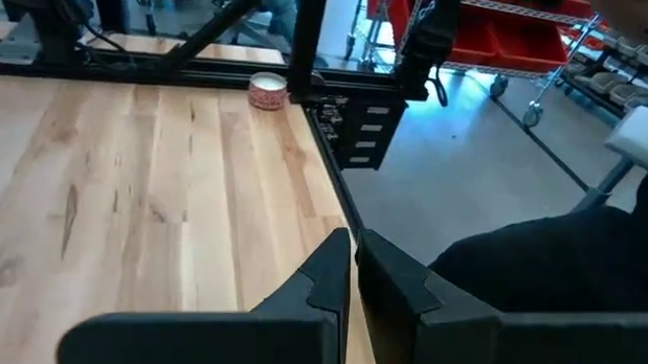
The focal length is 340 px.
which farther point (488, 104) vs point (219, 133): point (488, 104)
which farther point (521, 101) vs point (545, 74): point (521, 101)
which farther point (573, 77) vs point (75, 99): point (573, 77)
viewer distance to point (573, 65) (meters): 2.93
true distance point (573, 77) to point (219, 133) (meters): 3.36
